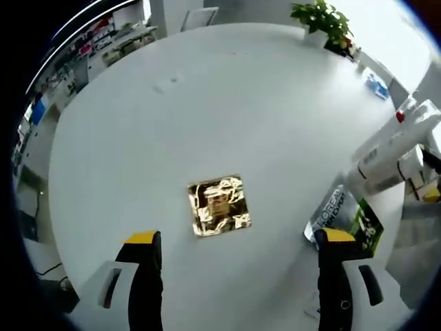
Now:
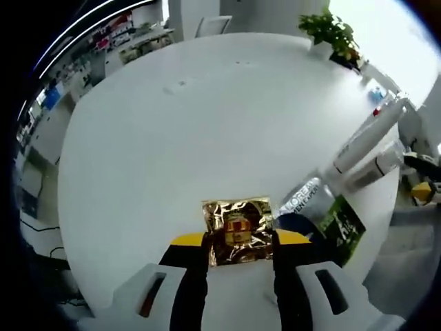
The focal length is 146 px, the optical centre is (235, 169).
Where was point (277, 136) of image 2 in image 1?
[296, 139]
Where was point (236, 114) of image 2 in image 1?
[244, 115]
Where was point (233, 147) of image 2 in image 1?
[250, 159]
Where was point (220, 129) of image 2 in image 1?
[229, 135]
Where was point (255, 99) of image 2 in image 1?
[262, 95]
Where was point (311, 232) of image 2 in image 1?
hidden
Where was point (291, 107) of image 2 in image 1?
[303, 103]
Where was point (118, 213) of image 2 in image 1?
hidden
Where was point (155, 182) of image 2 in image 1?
[157, 214]
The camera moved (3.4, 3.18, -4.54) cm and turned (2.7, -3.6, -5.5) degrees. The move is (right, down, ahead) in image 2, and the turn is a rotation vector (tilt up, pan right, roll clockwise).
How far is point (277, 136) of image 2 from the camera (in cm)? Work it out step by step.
Match in image 1: (296, 139)
Lens distortion: too large to triangulate
Depth ~ 24.1 cm
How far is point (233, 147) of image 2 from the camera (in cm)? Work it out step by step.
Match in image 1: (250, 159)
Lens distortion: small
Without the rotation = (250, 159) rotated by (-2.7, 3.6, 5.5) degrees = (260, 168)
Parallax in x = 260 - 233 = 27 px
Pixels from centre = 260 - 235 = 25 px
Depth = (focal length * move right - pixels from centre * move ahead) / parallax = (146 * 3.4 - 25 * (-4.54)) / 27 = (496.4 - (-113.5)) / 27 = 609.9 / 27 = 22.6 cm
